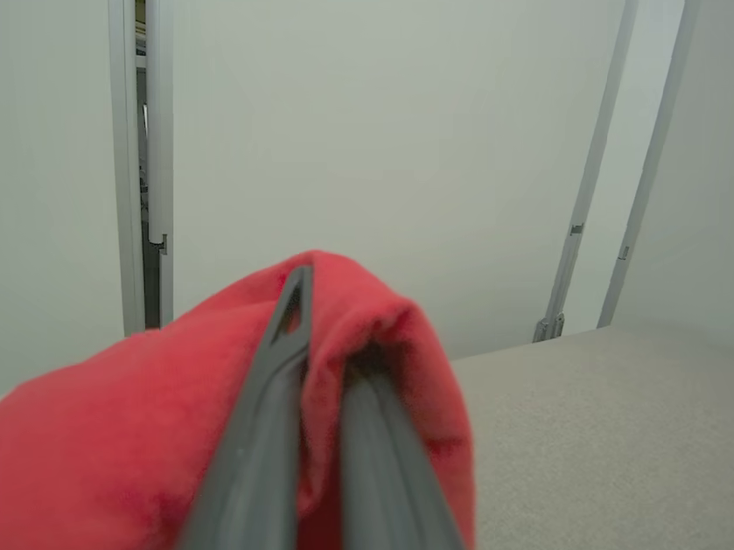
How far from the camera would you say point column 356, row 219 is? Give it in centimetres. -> 80.0
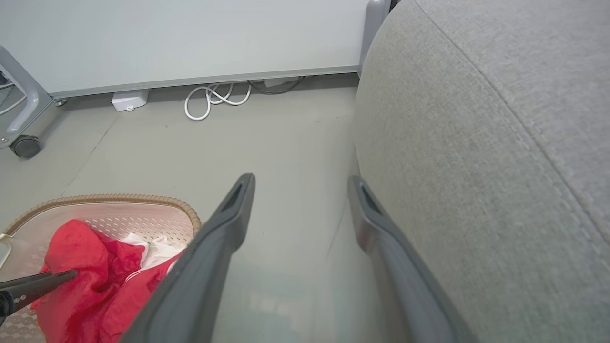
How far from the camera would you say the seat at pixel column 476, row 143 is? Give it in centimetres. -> 13.9
